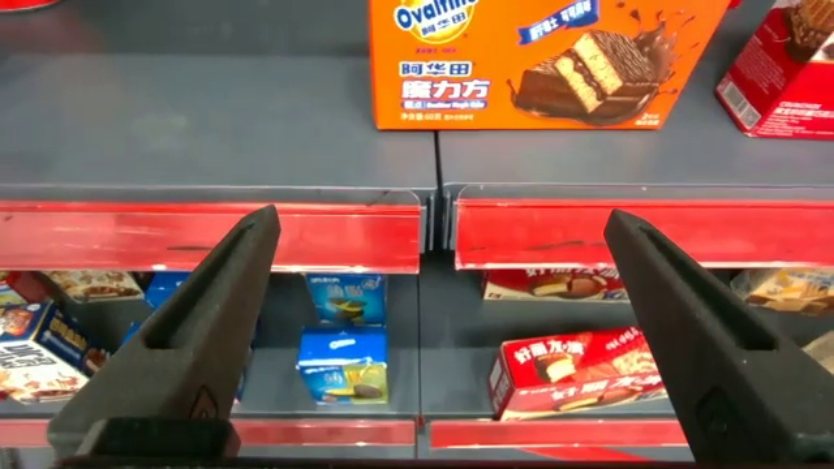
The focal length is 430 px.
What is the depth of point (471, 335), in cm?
65.4
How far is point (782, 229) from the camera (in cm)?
23.5
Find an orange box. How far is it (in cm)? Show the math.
Position in the image: (563, 64)
Edges: (373, 64), (695, 64)
Apparent span = 695 - 373 = 322 px
Real span: about 17.6 cm
Distance from the camera = focal length * real span / apparent span = 430 * 17.6 / 322 = 23.5 cm
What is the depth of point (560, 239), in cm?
23.9
